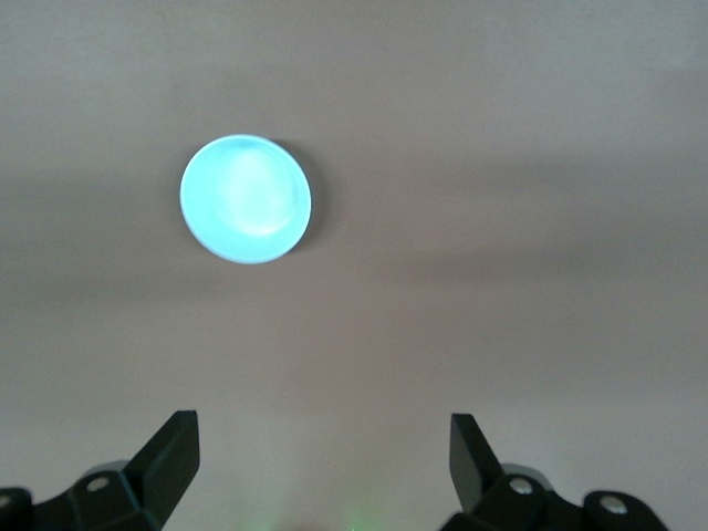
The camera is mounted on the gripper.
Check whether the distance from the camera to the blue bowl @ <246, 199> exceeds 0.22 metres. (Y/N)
Y

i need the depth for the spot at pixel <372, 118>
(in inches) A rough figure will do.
16 inches

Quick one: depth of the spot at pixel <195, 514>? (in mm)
606 millimetres

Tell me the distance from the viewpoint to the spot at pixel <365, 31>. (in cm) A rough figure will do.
39 centimetres

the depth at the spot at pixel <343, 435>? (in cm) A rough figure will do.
56 centimetres

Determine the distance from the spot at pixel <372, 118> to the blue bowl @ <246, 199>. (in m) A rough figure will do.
0.15 metres

